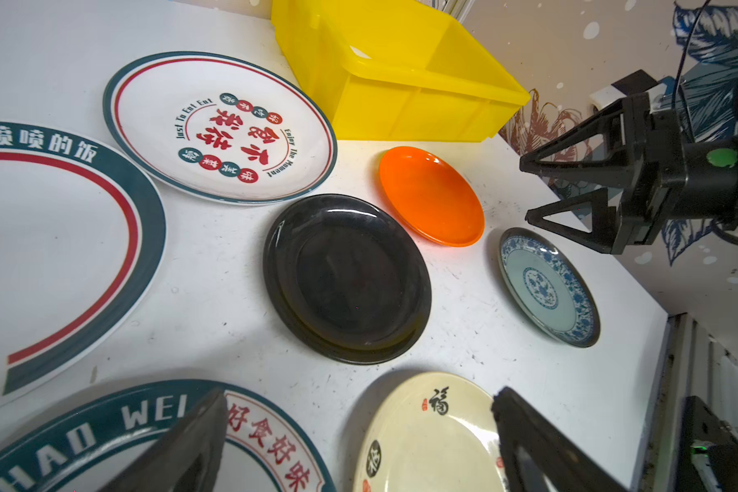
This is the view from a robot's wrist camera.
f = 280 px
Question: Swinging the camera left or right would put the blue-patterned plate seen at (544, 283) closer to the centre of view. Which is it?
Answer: right

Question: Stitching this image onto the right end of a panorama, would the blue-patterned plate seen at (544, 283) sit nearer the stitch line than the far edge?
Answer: no

